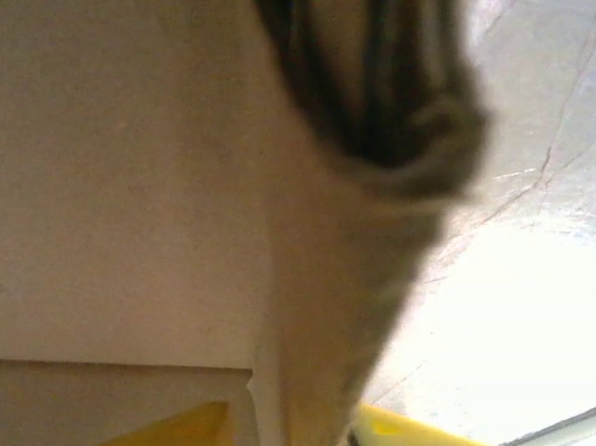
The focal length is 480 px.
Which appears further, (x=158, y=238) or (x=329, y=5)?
(x=158, y=238)

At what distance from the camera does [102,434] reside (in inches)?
5.58

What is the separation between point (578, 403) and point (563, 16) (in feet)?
0.636

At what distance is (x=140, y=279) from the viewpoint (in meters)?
0.121

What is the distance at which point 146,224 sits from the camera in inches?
4.08

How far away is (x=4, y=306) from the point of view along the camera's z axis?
0.132 m

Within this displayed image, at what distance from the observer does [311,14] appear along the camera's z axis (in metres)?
0.068

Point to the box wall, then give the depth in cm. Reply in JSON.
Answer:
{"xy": [337, 318], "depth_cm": 10.6}

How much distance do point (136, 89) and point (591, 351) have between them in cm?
16.6

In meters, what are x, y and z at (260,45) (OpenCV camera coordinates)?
(-0.006, -0.026, 0.071)

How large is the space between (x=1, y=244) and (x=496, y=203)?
113mm

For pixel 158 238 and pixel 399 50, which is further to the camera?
pixel 158 238

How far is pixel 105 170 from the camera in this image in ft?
0.304

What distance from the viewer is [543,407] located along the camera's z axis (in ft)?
0.697

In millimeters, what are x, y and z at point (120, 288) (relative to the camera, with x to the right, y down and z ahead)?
(-47, 17, 124)

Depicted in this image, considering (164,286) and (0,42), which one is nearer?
(0,42)

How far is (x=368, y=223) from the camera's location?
3.66 inches

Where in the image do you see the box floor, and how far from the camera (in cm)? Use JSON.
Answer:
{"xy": [74, 135], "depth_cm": 8.5}

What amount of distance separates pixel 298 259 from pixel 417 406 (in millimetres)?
142
